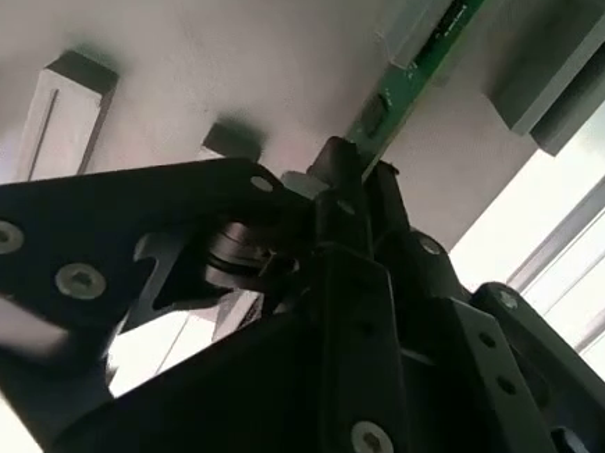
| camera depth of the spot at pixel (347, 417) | 6.7 cm. |
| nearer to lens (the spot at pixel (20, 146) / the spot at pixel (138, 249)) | The spot at pixel (138, 249). |
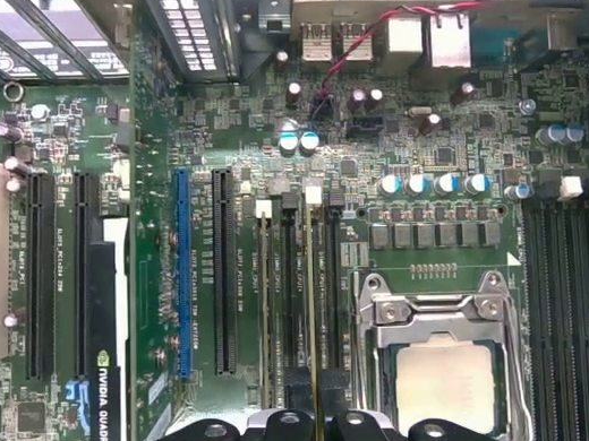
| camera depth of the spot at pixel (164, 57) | 16.8 cm. |
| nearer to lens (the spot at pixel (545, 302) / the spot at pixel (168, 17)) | The spot at pixel (168, 17). |
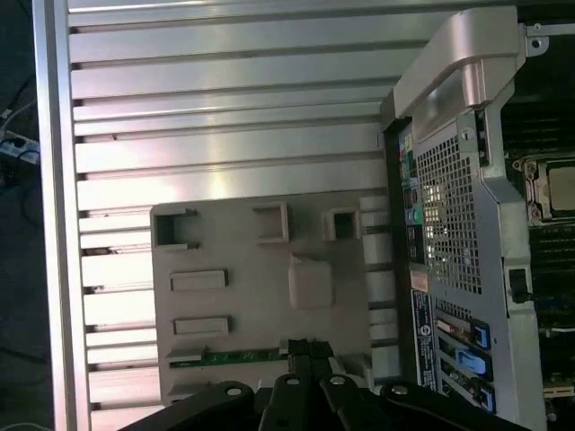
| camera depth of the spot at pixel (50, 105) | 37.1 cm. |
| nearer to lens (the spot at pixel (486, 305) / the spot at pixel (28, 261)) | The spot at pixel (486, 305). |
